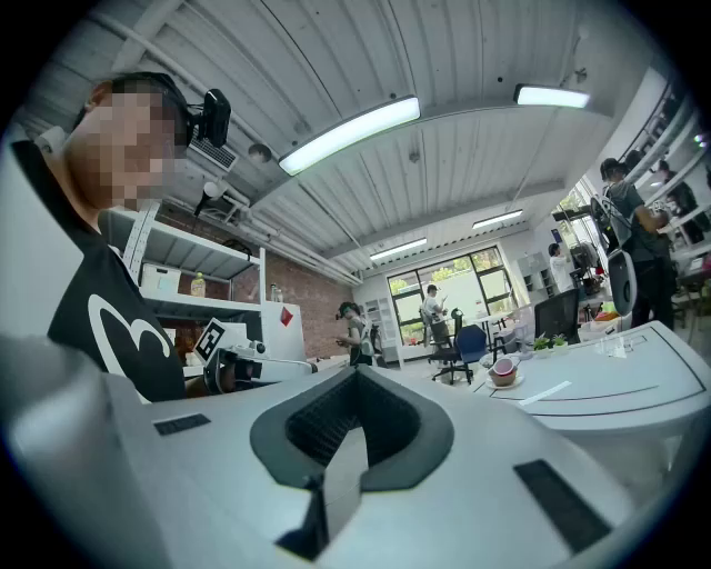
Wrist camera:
> How far back from the lens is the bowl located at (x=502, y=368) (meters)? Roughly is fine.
Roughly 0.5 meters from the viewpoint.
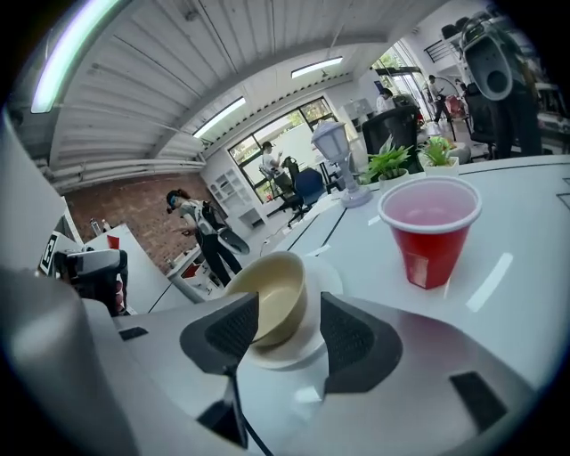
> How far back from the lens is the point at (x=253, y=162) (meters)? Roughly is fine.
Roughly 3.9 meters from the viewpoint.
